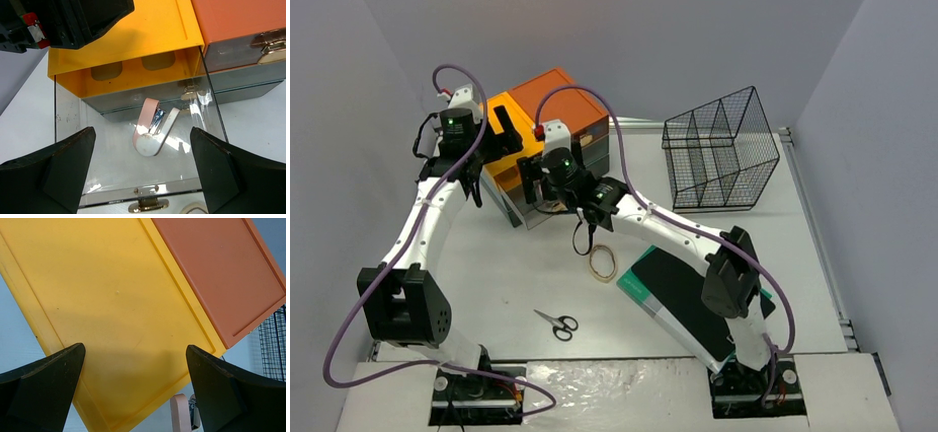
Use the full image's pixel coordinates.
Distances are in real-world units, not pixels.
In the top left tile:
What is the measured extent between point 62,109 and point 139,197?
13.0 cm

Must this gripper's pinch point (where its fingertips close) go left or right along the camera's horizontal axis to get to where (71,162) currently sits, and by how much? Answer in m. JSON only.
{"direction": "left", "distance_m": 0.041}

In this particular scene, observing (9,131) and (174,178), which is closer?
(174,178)

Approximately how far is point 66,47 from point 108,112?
207 millimetres

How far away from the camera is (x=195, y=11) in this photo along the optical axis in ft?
0.614

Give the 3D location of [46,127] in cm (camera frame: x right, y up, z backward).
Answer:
(-22.7, -5.2, -42.1)

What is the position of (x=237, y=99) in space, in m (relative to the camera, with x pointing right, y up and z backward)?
(0.202, 0.014, -0.365)

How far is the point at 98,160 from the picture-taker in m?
0.379

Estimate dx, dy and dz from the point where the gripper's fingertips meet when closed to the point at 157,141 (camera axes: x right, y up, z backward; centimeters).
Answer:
(1.8, -1.8, -4.6)

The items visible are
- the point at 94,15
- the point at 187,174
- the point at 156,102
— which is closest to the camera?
the point at 94,15

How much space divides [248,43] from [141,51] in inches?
4.36

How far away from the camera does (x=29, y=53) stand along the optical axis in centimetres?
48.0

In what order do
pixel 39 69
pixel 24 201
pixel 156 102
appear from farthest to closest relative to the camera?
pixel 39 69, pixel 156 102, pixel 24 201

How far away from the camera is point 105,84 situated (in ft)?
0.815

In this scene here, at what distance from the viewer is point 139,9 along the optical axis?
0.642 ft

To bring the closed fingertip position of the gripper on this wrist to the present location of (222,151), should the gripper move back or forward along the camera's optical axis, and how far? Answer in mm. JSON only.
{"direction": "back", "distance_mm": 61}

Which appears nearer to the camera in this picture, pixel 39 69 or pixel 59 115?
pixel 59 115

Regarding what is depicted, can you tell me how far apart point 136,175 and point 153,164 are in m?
0.042

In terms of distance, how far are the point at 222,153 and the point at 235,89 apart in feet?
0.835

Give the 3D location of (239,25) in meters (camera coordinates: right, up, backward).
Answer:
(0.096, 0.080, -0.171)

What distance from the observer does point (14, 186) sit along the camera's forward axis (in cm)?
5.9

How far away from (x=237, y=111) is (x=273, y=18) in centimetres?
23.8

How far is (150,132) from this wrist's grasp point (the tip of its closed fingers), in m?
0.050

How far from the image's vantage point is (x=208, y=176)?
0.106 meters

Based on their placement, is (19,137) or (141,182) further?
(19,137)

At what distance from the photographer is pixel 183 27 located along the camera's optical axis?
0.179 meters

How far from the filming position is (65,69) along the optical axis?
0.183 metres
